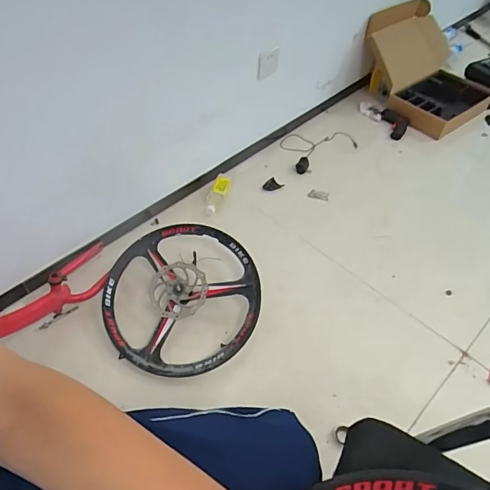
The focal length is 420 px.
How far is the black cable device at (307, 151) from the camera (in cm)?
162.7
